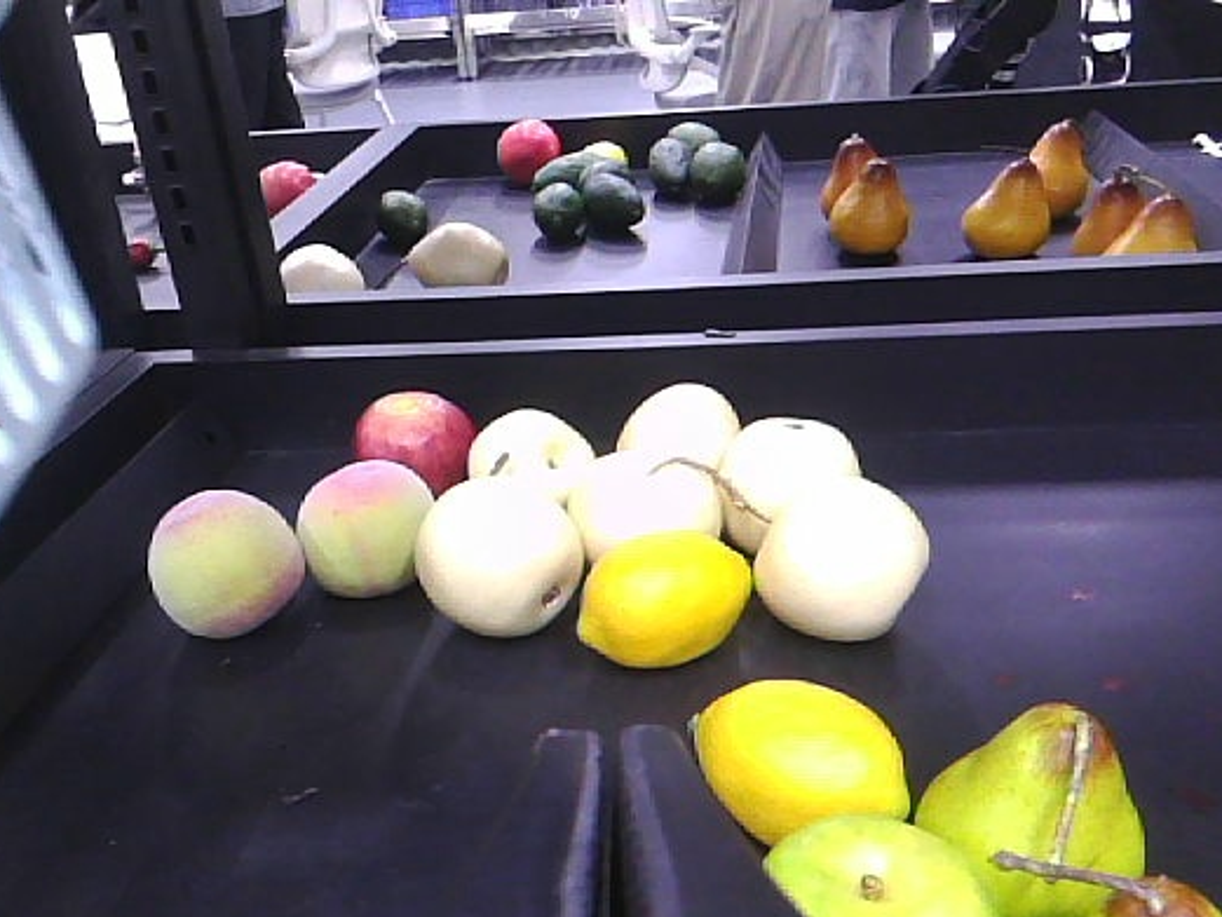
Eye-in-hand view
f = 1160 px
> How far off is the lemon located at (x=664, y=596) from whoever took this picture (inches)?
21.6
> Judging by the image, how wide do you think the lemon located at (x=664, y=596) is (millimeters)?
81
